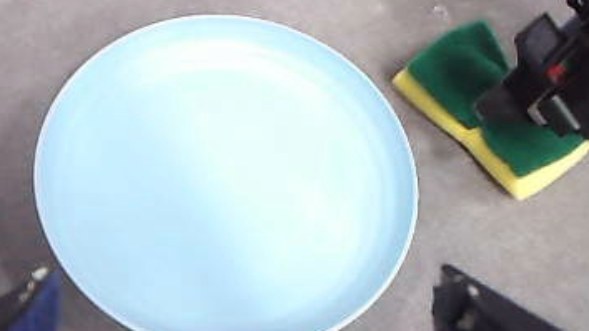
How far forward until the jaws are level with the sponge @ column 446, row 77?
31.7 centimetres in the pointing direction.
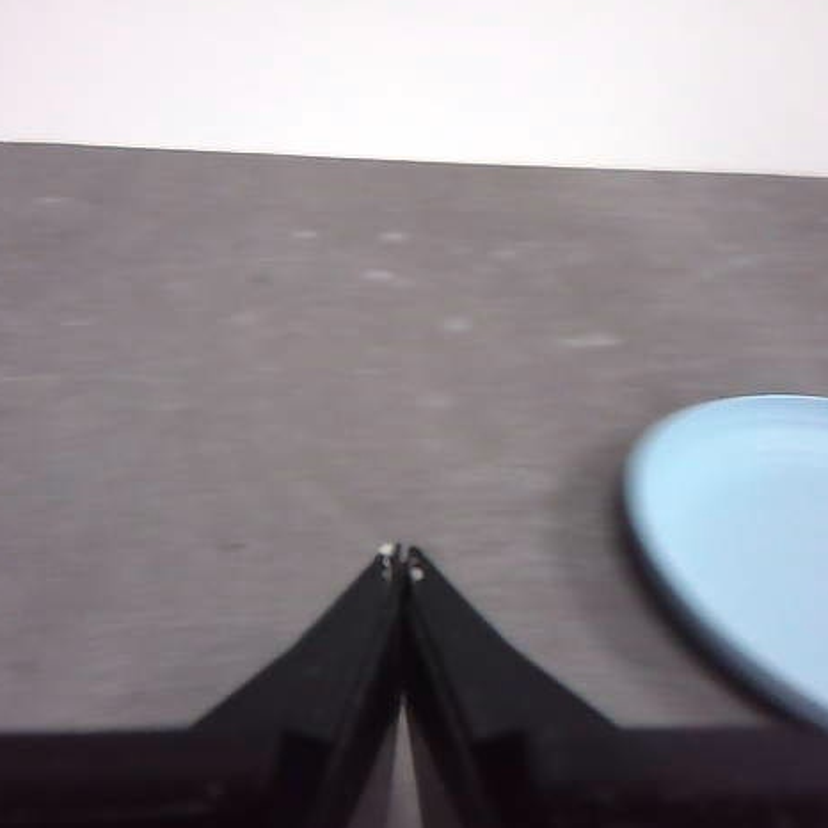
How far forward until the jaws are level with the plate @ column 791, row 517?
18.7 centimetres in the pointing direction.
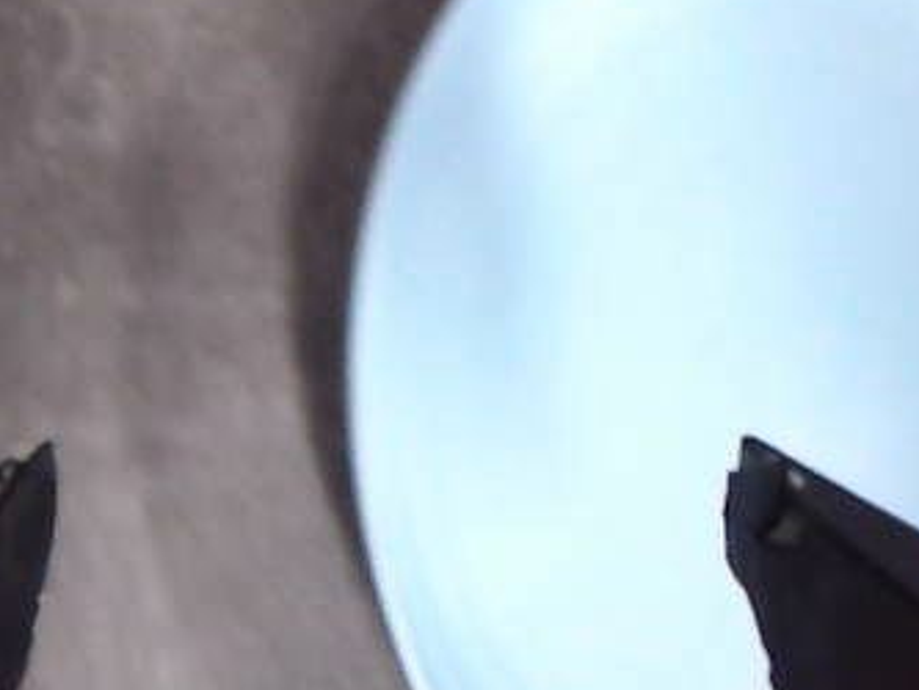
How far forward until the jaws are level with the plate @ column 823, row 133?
11.2 centimetres in the pointing direction.
